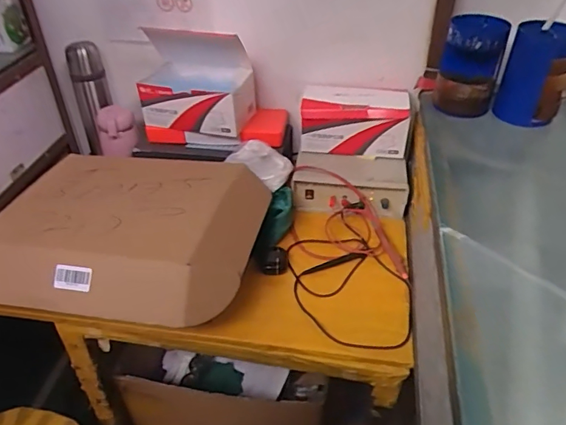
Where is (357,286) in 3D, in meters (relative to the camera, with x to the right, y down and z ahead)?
(0.113, 0.113, 0.716)

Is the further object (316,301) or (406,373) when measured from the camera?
(316,301)

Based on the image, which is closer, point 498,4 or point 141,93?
point 498,4

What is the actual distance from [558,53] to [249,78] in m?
0.476

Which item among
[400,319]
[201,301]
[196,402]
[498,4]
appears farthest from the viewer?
[196,402]

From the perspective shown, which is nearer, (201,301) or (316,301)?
(201,301)

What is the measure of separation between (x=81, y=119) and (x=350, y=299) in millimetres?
642

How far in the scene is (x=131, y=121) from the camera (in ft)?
2.903

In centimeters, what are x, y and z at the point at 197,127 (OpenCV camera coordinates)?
(-15.3, -15.2, 84.2)

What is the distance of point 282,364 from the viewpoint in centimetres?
66.1

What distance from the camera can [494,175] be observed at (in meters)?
0.839

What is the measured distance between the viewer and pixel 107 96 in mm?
912

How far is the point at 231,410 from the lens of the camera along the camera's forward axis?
2.768 feet

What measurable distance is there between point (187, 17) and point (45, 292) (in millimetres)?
541

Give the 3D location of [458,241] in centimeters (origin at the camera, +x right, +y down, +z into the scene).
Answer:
(19.8, 3.3, 53.2)

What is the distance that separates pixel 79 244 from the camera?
2.041ft

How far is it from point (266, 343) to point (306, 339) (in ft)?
0.179

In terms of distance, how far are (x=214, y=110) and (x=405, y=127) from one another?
32.6 cm

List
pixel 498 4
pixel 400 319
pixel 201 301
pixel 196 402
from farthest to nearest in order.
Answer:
pixel 196 402 → pixel 498 4 → pixel 400 319 → pixel 201 301

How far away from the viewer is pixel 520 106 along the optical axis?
705mm

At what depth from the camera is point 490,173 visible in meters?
0.840

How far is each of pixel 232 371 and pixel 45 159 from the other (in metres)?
0.575

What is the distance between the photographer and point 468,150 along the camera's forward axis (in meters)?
0.811
